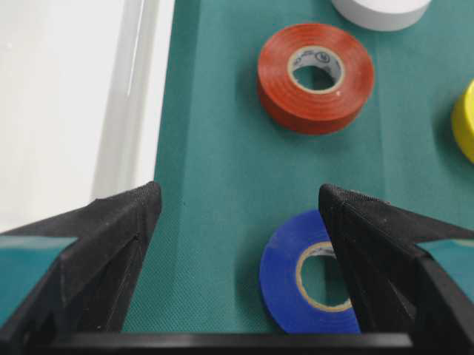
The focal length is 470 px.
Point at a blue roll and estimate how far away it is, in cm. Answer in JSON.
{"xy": [301, 238], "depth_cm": 25.5}
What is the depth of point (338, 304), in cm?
25.8
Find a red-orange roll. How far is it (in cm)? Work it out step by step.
Location: (308, 111)
Opposite edges: (258, 79), (373, 79)
Apparent size = 373 − 258 = 115 px
Real size ≈ 7.3 cm
Depth = focal length × real size / apparent size = 470 × 7.3 / 115 = 29.8 cm
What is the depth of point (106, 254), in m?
0.118
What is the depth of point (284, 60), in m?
0.299
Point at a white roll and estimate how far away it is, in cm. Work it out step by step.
Location: (379, 15)
Opposite edges: (342, 15), (422, 15)
Apparent size = 422 − 342 = 80 px
Real size ≈ 5.6 cm
Depth = focal length × real size / apparent size = 470 × 5.6 / 80 = 32.9 cm
